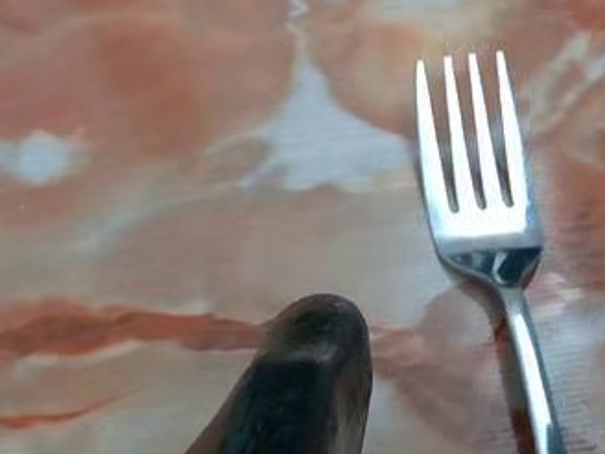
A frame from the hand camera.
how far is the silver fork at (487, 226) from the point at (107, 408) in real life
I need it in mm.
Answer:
The distance is about 79 millimetres.
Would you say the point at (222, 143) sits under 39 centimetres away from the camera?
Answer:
yes
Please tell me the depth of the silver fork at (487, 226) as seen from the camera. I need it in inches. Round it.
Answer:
It's roughly 6 inches from the lens.
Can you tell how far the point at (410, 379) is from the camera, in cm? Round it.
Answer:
Close to 13 centimetres.
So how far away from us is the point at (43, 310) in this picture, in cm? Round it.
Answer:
About 15 centimetres.
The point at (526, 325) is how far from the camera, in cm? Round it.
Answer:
Depth: 13 centimetres.
